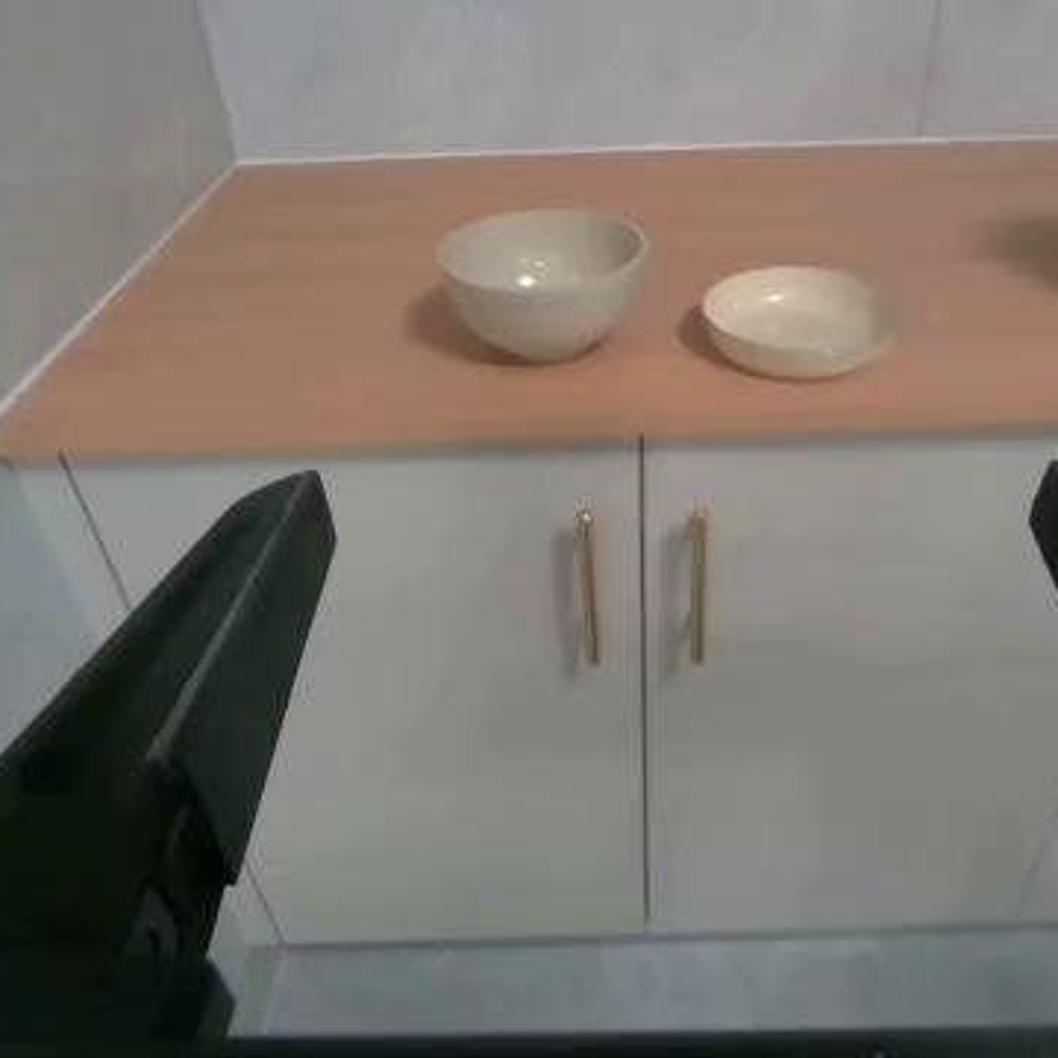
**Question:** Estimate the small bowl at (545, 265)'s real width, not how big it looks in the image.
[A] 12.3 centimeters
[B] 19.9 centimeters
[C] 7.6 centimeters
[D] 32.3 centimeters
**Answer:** [A]

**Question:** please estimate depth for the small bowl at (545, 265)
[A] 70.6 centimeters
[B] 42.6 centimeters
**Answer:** [A]

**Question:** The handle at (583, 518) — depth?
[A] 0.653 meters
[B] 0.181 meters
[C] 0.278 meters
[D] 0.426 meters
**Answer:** [A]

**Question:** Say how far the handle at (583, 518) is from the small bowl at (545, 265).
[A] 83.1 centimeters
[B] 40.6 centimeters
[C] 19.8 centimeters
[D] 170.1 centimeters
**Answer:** [C]

